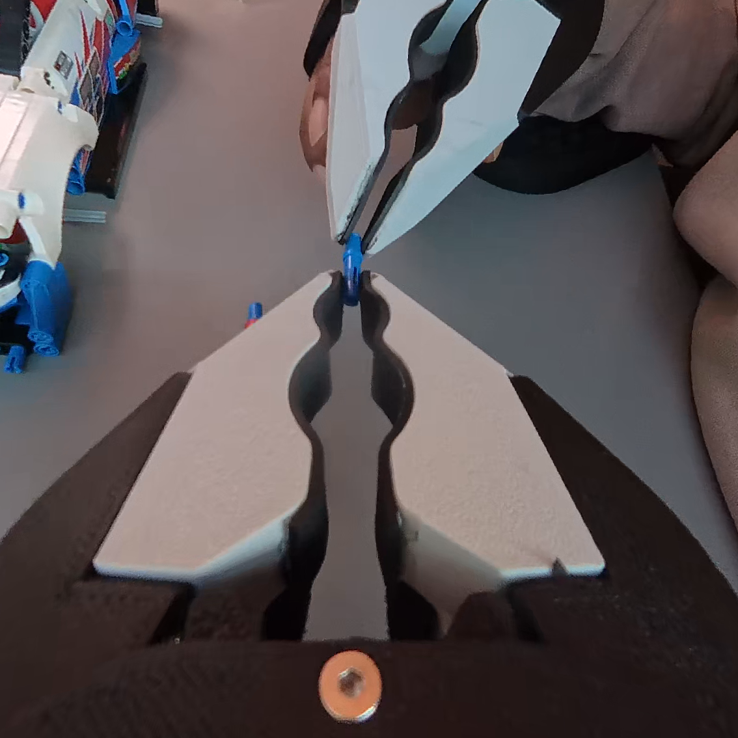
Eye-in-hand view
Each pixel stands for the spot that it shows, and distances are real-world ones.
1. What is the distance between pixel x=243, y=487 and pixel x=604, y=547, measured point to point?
~4.9 centimeters.
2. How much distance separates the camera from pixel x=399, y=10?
~14.8 centimeters.
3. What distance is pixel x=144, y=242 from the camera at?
~21.0 centimeters.
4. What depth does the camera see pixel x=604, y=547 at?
~7.0 centimeters.
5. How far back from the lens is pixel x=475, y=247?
~25.9 centimeters.
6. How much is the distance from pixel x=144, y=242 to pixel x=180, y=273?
~2.2 centimeters.
